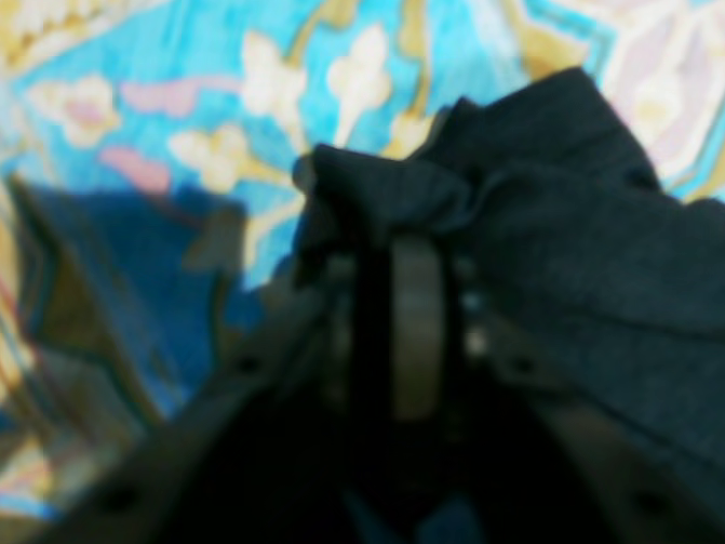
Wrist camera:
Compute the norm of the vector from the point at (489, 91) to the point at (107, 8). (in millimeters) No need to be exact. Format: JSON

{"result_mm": 74}

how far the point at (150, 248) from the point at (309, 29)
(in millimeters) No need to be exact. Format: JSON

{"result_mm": 53}

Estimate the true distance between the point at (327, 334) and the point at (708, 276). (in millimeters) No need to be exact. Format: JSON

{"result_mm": 83}

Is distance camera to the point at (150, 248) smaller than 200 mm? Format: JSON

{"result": true}

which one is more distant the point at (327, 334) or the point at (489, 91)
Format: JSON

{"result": "point at (489, 91)"}

